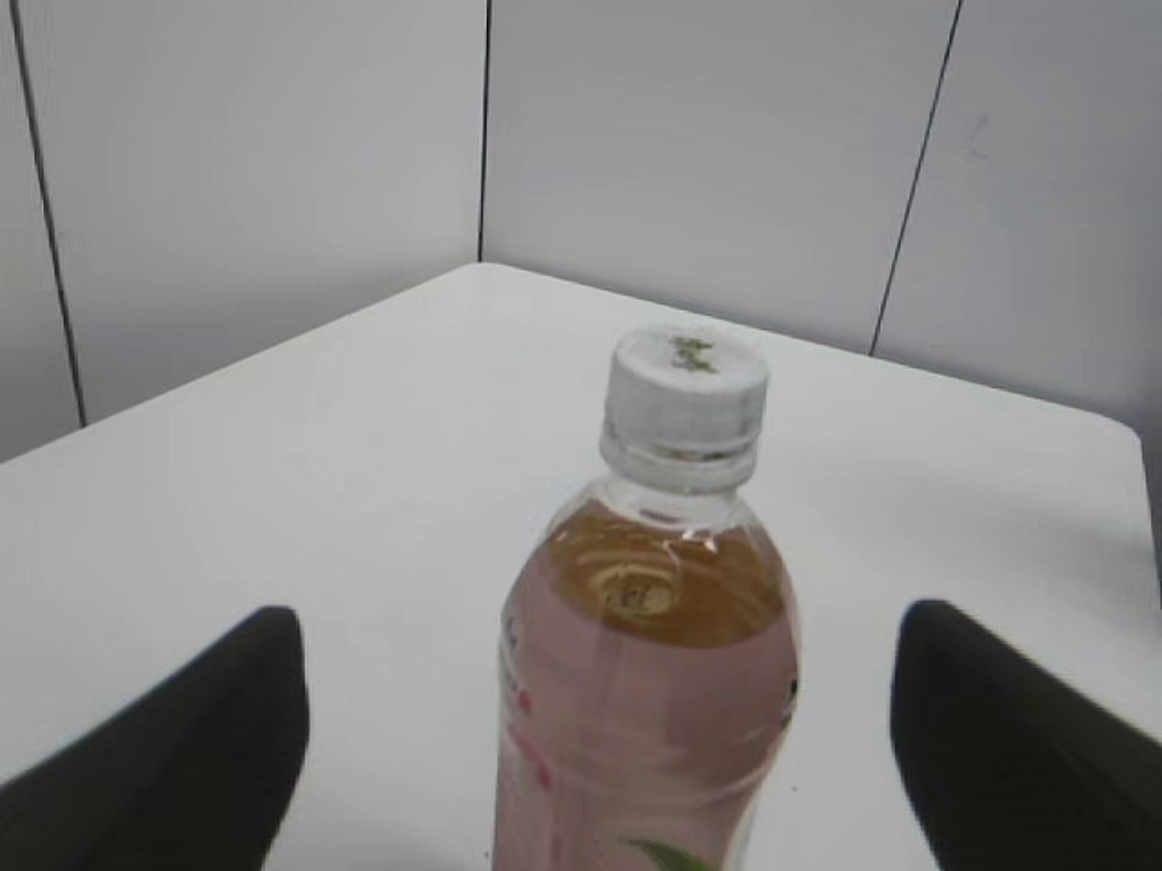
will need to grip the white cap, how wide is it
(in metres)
Roughly 0.028 m

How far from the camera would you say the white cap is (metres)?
Roughly 0.151 m

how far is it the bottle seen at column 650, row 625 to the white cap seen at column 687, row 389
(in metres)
Roughly 0.042 m

